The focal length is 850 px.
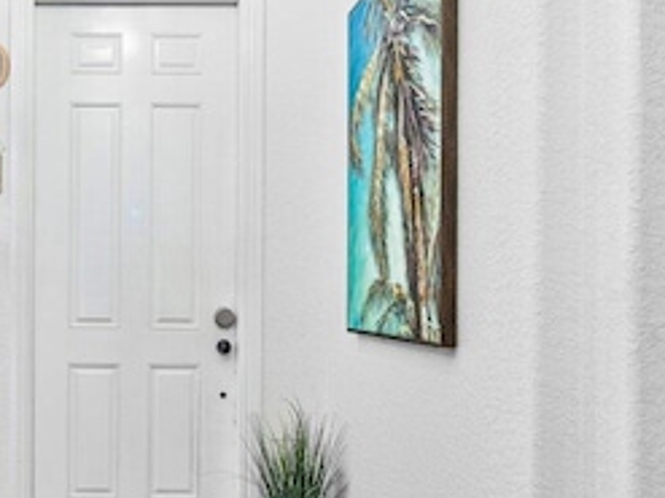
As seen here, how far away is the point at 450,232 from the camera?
219cm

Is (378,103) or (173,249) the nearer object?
(378,103)

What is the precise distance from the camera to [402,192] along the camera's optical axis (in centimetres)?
251

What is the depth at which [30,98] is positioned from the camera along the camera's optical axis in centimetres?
327

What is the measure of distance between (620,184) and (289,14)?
7.17ft

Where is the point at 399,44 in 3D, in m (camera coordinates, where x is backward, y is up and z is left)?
(-2.56, 0.58, -0.17)

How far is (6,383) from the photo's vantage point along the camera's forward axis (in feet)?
10.4

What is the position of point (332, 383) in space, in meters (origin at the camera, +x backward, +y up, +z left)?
(-3.31, -0.52, 0.02)

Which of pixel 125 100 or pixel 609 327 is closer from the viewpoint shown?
pixel 609 327

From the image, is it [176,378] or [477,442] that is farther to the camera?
[176,378]

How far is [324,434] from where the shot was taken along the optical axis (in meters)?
3.34

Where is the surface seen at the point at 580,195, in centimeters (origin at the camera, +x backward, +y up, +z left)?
(-172, 10, -44)

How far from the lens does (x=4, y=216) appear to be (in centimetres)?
319

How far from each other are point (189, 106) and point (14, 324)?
3.72 ft

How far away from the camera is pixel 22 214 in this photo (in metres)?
3.21

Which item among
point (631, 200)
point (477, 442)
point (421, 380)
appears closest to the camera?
point (631, 200)

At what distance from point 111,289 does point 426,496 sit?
5.20 feet

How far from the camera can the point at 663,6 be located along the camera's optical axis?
157cm

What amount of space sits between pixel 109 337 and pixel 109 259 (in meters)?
0.32

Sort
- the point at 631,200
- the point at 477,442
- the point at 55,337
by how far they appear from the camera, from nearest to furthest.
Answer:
1. the point at 631,200
2. the point at 477,442
3. the point at 55,337

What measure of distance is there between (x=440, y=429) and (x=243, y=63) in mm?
1801

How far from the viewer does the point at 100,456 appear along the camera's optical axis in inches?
131

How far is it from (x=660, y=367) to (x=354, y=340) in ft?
5.16
